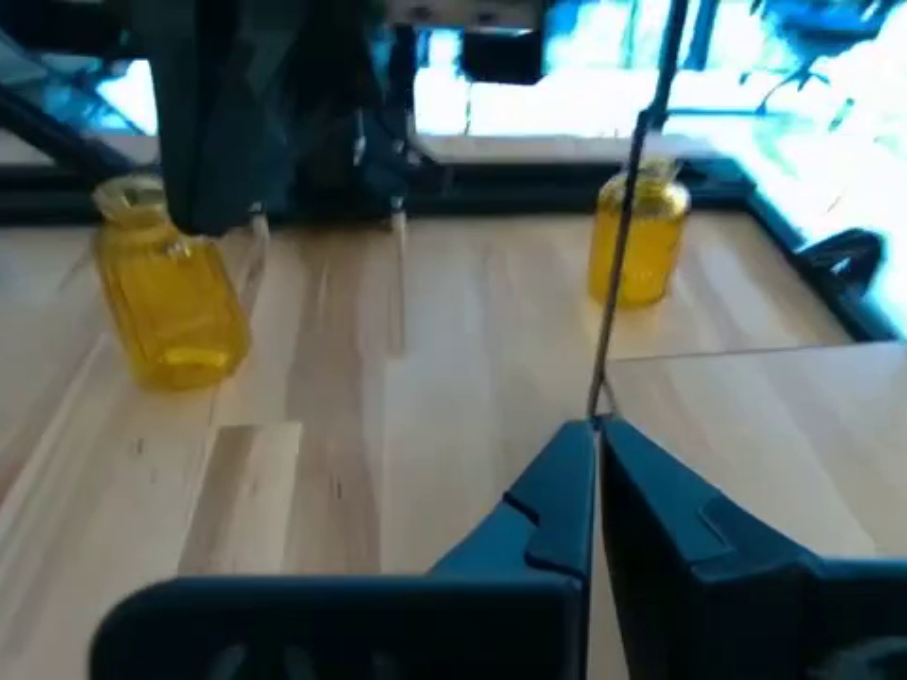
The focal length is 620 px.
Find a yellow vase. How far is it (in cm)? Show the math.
Location: (167, 284)
Opposite edges: (120, 178), (205, 384)
Span in the image = √((205 - 120)² + (384 - 178)²) = 223 px
Actual span ≈ 11.8 cm
Depth = focal length · actual span / span in the image = 620 · 11.8 / 223 = 32.8 cm
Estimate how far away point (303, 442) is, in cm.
32.9
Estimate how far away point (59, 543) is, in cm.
27.4
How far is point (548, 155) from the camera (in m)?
0.595
